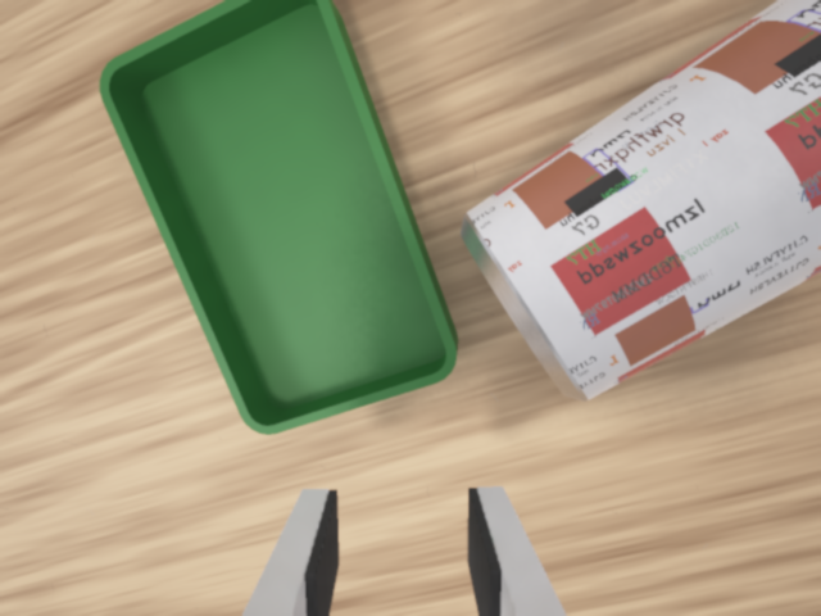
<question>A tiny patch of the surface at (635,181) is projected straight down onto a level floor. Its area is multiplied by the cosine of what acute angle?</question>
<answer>approx. 29°</answer>
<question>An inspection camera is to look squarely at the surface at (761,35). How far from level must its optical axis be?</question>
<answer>approx. 30°</answer>
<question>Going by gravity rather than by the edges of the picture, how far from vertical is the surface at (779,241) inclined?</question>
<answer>approx. 68°</answer>
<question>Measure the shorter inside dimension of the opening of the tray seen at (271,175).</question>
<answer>approx. 7.9 cm</answer>
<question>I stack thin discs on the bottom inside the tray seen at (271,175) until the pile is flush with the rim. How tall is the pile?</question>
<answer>approx. 1.7 cm</answer>
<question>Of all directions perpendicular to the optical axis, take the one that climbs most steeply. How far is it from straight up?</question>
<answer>approx. 77°</answer>
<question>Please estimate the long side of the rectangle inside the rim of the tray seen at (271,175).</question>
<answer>approx. 13.5 cm</answer>
